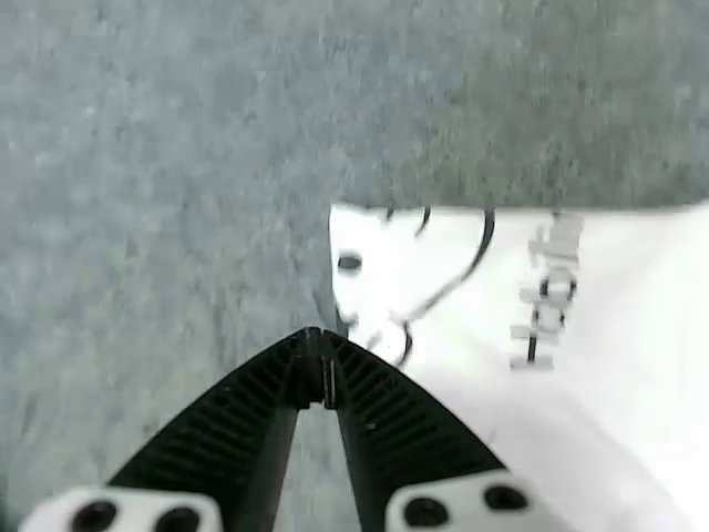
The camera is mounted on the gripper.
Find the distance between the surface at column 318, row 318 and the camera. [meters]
Approx. 0.209m.
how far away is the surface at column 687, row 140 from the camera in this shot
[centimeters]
Approx. 20.2cm.
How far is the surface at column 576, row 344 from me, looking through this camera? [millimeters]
Approx. 188mm.
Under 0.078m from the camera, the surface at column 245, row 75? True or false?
False.
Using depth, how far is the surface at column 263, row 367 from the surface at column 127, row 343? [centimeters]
Approx. 12.1cm.
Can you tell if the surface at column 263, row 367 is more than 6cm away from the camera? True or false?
True.
